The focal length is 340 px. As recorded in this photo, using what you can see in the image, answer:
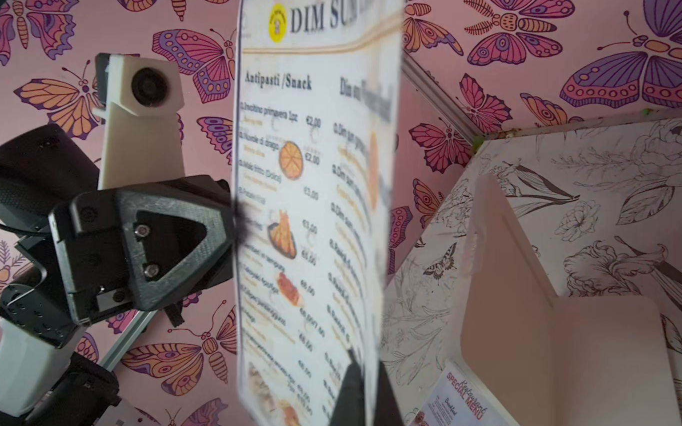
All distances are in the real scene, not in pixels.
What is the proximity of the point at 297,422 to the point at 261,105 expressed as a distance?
124 millimetres

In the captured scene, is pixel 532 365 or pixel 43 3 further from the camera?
pixel 43 3

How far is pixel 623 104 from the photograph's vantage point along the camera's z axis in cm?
49.7

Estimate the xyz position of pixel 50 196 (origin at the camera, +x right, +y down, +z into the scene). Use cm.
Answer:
(-19.5, -1.1, 24.2)

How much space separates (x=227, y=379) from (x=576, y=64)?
0.92 meters

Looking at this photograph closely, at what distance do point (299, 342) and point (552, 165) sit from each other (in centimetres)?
57.8

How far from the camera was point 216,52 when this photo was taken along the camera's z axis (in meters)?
0.74

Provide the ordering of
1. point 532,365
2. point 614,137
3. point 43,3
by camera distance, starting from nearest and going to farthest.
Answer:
point 532,365, point 614,137, point 43,3

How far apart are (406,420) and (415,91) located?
0.67 meters

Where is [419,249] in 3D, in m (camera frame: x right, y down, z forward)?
(0.181, 0.075, 0.764)

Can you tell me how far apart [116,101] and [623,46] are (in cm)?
58.3

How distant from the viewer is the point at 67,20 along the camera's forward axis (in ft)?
2.26

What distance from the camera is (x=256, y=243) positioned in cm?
16.5

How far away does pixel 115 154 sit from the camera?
0.661ft

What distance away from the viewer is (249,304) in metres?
0.18

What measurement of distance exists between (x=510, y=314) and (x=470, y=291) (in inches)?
2.96

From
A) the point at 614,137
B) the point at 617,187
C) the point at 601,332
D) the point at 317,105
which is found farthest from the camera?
the point at 614,137

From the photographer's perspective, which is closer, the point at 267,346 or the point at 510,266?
the point at 267,346

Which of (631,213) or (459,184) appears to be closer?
(631,213)

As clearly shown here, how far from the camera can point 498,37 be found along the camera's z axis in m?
0.56

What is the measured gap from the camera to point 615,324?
32.8 cm

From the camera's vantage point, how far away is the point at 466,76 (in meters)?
0.72

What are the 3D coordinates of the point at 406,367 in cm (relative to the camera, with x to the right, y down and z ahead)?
(11.3, 24.0, 57.7)
